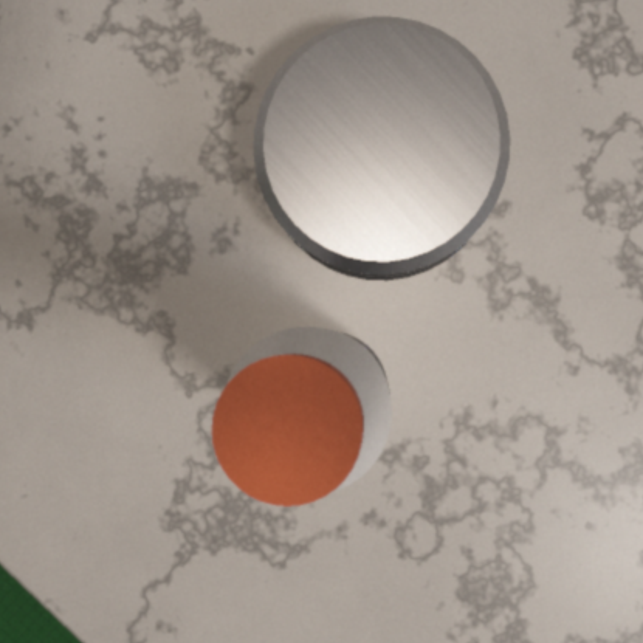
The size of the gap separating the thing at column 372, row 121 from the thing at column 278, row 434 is 2.0 cm.
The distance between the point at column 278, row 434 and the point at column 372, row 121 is 13.5 cm.
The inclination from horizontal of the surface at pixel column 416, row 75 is 0 deg.
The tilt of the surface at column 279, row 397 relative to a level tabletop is 0 deg.
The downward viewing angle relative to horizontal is 85 deg.
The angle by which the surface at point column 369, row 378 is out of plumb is 17 deg.
